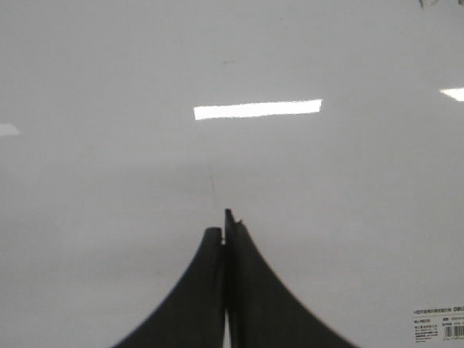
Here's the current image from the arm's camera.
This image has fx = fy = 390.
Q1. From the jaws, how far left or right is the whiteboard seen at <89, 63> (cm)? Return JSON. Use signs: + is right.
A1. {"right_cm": -11.2}

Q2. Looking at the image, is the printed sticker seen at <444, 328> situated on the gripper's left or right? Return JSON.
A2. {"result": "right"}

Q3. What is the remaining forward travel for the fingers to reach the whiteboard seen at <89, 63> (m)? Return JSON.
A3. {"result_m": 0.225}

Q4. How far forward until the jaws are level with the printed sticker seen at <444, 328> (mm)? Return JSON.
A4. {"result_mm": 148}

